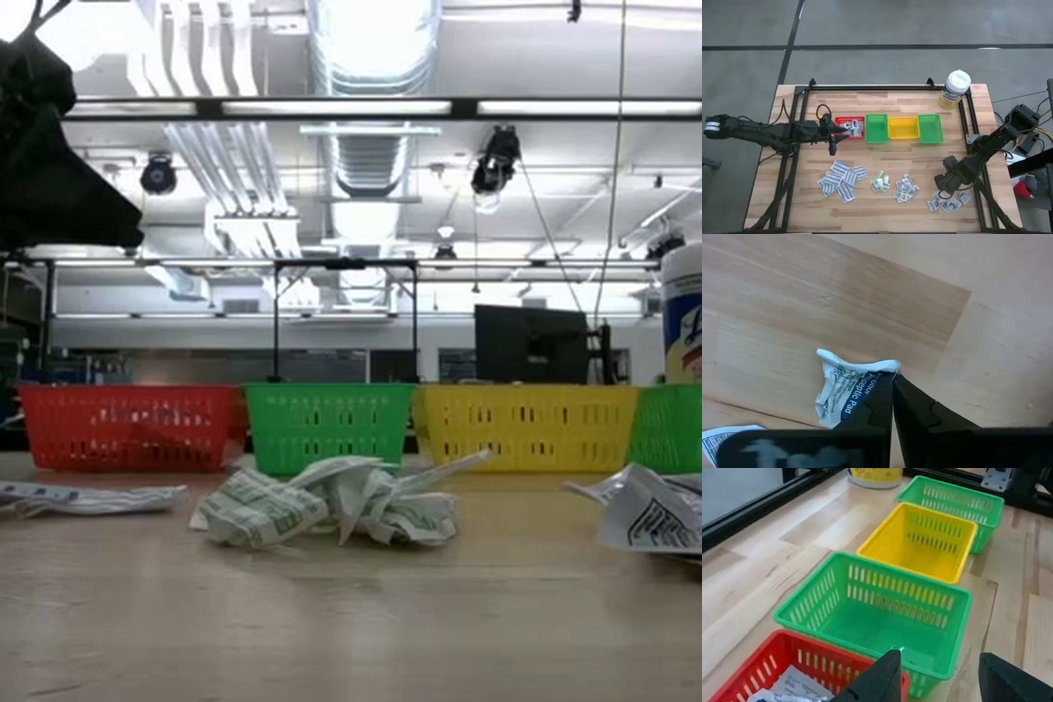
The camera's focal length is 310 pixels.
(1) Compute the x-y correction (gripper frame, no approach) needed to point the gripper at the red bin @ (786, 689). Answer in cm. Answer in a sentence.
Solution: Adjust 11.3 cm to the left and 8.3 cm down.
(2) How far past the fingertips, in the pointing direction, is the red bin @ (786, 689) in cm? Tell me briefly.
Solution: About 10.6 cm along the axis.
